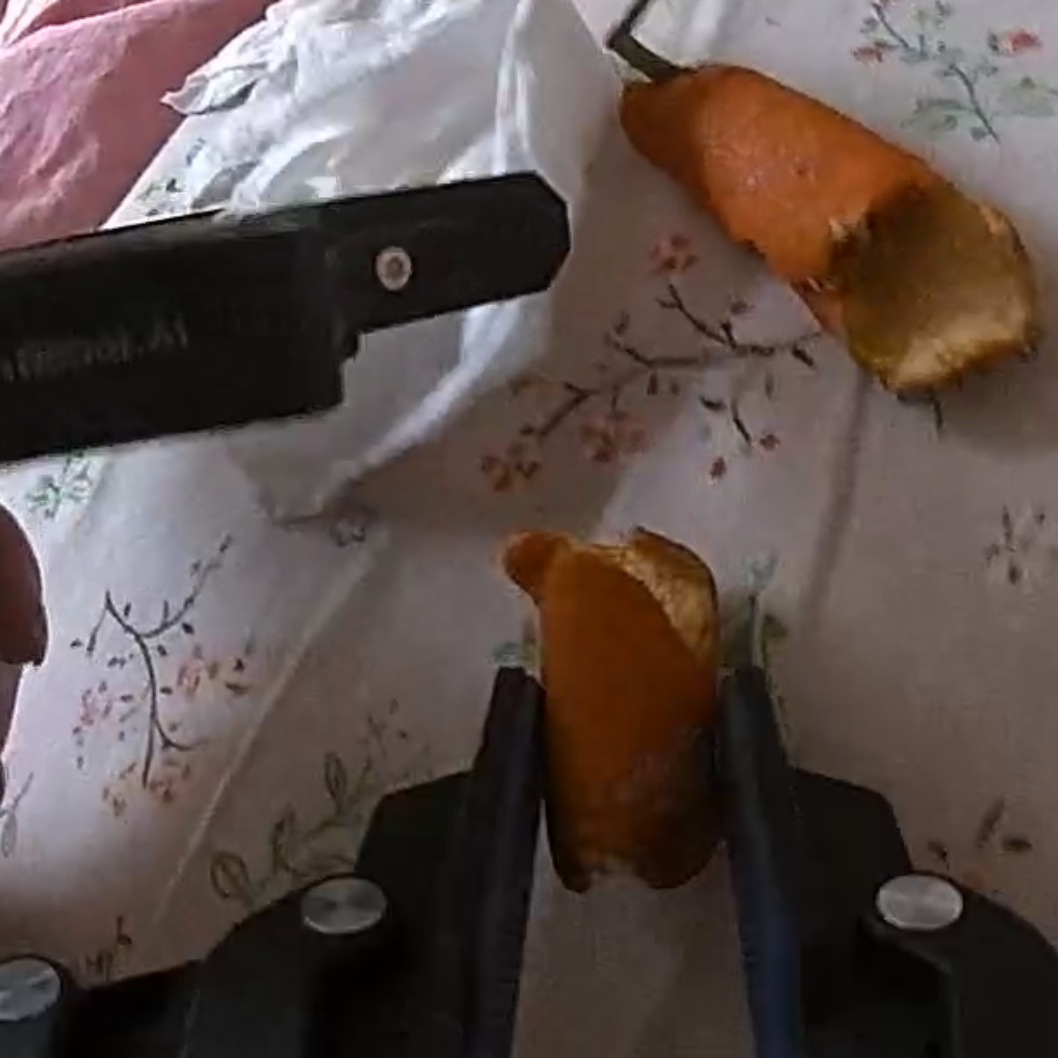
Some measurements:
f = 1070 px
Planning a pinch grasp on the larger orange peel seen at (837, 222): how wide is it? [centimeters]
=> 2.7 centimeters
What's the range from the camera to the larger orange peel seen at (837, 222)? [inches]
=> 5.7 inches
